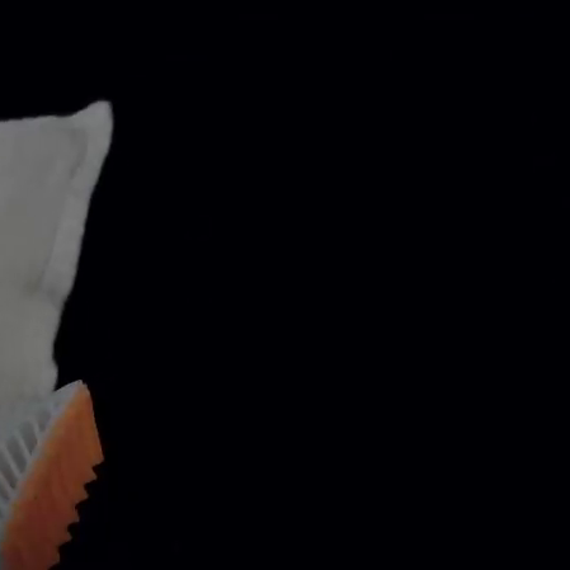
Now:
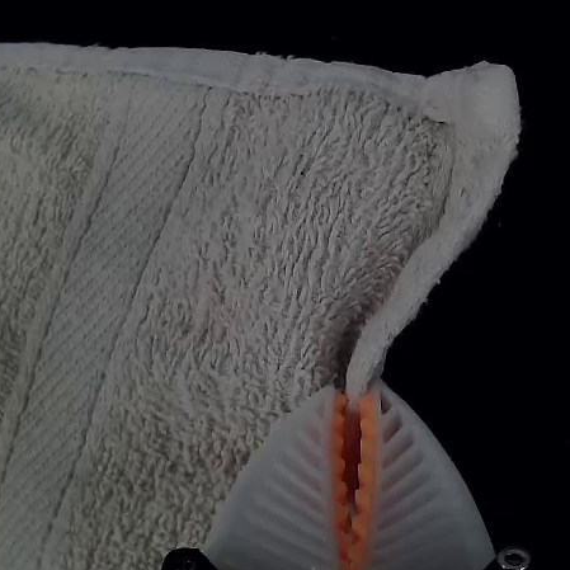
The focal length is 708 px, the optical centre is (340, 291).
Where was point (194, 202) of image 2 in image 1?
[2, 183]
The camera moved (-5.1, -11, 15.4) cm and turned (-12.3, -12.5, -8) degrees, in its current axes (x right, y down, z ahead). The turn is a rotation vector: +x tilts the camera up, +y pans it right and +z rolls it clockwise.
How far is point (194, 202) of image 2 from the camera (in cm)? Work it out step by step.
In image 1: (2, 183)
Lens distortion: too large to triangulate
Depth by eye ~ 13.4 cm
